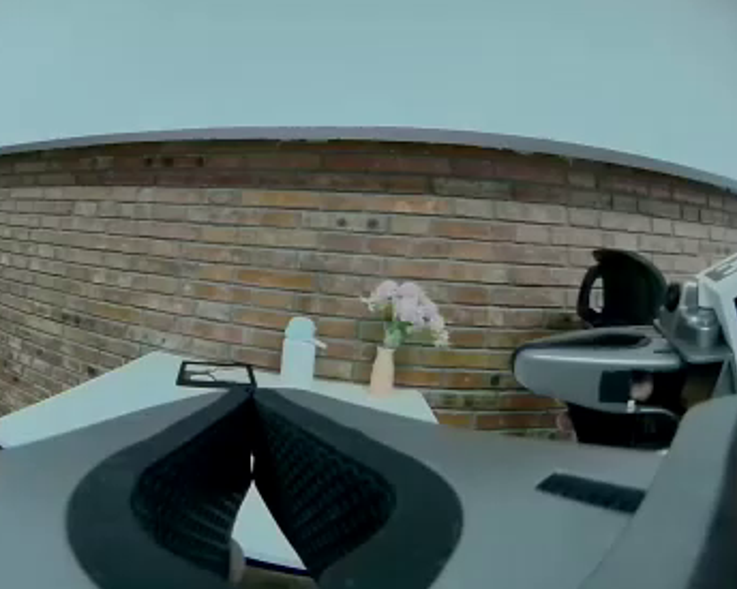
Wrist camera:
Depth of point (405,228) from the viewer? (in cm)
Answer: 91
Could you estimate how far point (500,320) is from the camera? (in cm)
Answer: 95
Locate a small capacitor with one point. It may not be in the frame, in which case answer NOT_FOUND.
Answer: NOT_FOUND
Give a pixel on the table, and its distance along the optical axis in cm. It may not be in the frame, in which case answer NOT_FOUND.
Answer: (116,395), 55 cm
